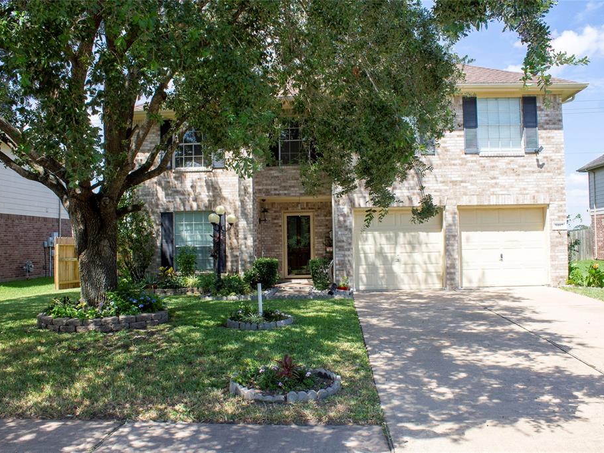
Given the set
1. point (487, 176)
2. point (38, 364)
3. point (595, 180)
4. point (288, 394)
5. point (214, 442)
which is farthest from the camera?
point (595, 180)

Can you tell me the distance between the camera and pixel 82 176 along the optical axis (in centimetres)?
520

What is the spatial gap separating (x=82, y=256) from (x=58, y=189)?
1266 millimetres

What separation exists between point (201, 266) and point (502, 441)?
1164cm

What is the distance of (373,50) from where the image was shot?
7464 millimetres

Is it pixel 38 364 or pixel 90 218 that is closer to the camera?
pixel 38 364

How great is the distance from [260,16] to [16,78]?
3485 millimetres

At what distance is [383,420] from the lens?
4.27m

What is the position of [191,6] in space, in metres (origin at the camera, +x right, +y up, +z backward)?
(-1.41, 2.82, -6.01)

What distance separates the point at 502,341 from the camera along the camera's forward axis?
7.11 metres

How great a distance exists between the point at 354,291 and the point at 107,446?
988 centimetres

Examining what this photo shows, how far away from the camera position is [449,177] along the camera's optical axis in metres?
13.1

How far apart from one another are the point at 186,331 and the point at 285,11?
17.6 ft

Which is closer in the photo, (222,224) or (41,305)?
(41,305)

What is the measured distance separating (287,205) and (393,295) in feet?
17.1

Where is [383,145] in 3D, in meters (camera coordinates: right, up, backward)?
(1.18, 1.18, -6.82)

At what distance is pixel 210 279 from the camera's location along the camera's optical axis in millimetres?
12408

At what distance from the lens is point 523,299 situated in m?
11.4

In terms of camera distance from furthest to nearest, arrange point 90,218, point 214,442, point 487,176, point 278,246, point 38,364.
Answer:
1. point 278,246
2. point 487,176
3. point 90,218
4. point 38,364
5. point 214,442

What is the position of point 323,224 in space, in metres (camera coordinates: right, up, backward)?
(0.72, 0.06, -15.78)

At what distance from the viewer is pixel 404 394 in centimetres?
493

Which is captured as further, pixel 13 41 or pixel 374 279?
pixel 374 279

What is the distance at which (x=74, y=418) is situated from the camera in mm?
4416
